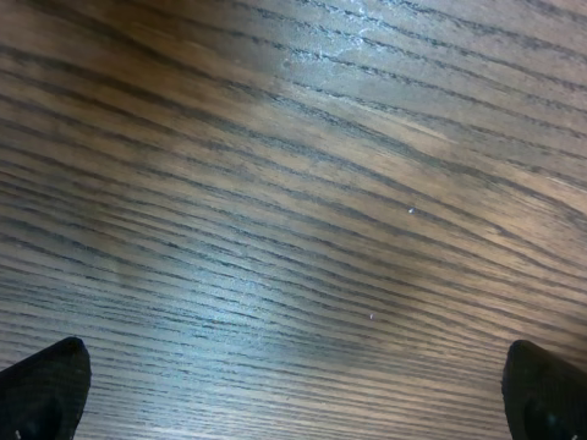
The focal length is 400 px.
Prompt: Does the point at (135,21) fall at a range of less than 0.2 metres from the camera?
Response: Yep.

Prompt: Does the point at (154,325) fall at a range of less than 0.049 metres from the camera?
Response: Nope.

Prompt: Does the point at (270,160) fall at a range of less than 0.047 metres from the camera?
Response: Nope.

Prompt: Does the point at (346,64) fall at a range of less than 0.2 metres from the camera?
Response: Yep.

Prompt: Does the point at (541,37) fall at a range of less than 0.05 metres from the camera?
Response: Nope.

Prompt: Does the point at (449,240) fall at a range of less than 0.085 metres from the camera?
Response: Nope.

